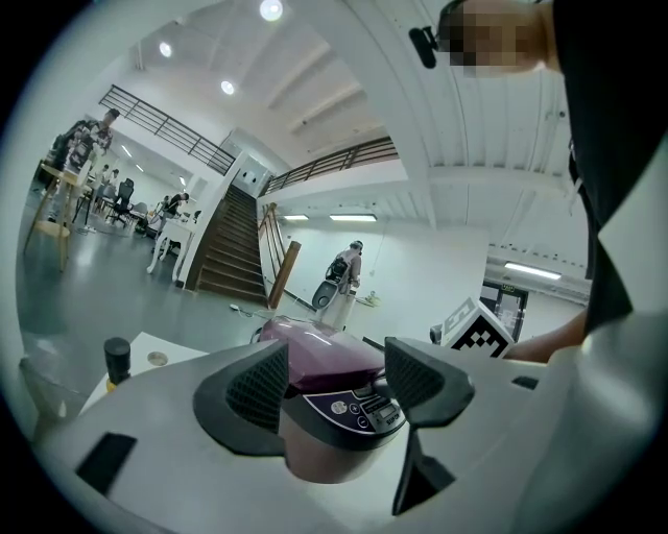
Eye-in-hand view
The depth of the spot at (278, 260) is 2.96 m.
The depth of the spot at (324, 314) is 2.20 m.
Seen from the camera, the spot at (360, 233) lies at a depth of 3.58 m.
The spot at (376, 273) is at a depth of 3.05 m.
